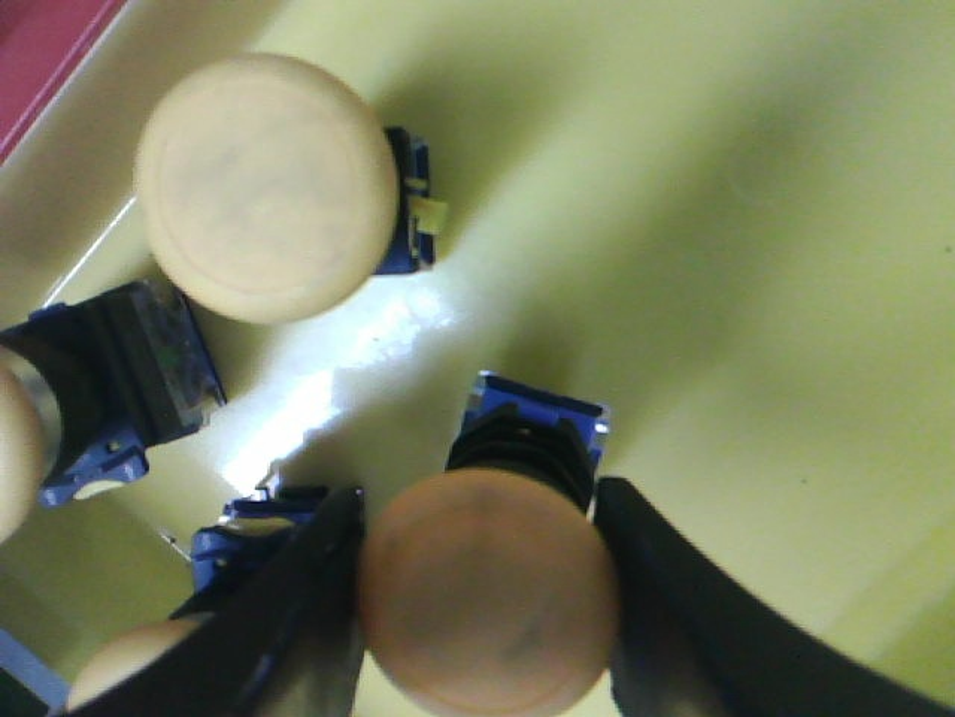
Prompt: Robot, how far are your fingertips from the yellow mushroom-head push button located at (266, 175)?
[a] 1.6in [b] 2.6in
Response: b

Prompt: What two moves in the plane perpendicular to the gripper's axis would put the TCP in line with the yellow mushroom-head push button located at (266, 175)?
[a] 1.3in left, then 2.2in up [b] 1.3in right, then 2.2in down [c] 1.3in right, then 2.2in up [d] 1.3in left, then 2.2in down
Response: a

